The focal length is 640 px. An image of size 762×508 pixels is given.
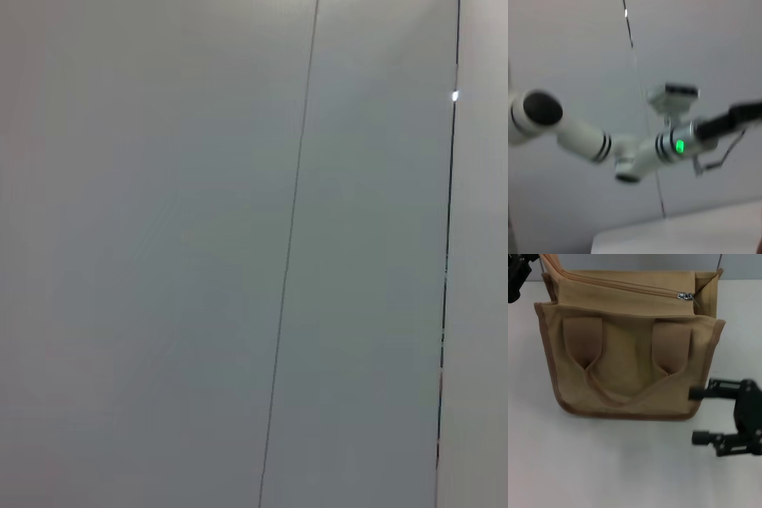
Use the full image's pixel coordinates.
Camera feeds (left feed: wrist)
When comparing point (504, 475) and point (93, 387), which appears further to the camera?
point (504, 475)

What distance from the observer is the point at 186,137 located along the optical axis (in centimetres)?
50.1

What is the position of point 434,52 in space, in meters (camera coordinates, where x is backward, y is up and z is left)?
(-0.886, 0.273, -0.244)

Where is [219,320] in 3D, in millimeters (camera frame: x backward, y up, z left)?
(-527, -55, 28)

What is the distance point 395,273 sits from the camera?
784 millimetres

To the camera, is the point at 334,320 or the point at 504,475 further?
the point at 504,475

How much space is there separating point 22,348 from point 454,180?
27.78 inches

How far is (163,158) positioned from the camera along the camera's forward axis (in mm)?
482

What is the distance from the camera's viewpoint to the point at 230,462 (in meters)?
0.535

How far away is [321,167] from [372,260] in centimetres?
14.3

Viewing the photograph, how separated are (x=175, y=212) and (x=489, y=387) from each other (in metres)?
0.568

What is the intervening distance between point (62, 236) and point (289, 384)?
0.920 feet

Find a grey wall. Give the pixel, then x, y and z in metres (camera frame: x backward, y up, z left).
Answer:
(175, 255), at (-0.491, -0.001, 0.059)

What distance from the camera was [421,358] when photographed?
847 millimetres

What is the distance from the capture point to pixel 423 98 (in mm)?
858

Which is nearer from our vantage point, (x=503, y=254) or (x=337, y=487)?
(x=337, y=487)

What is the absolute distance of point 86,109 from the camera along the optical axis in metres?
0.429

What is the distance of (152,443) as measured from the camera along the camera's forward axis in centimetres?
46.9
